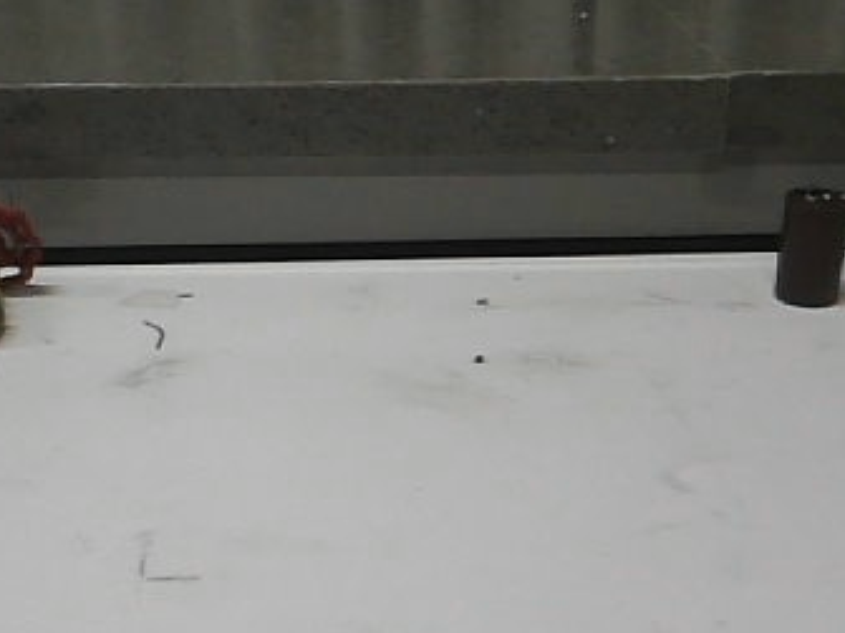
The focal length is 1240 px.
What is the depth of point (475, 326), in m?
0.59
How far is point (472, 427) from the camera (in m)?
0.50
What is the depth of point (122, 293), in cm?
62.6
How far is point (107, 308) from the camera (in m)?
0.61
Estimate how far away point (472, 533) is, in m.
0.43
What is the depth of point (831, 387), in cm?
52.2
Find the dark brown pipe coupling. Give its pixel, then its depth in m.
(813, 248), 0.577 m
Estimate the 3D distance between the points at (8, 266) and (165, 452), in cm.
19.0
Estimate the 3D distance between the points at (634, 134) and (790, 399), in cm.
17.6
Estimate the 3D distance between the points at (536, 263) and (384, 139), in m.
0.10
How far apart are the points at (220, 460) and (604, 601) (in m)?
0.16
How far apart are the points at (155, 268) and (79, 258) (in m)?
0.04
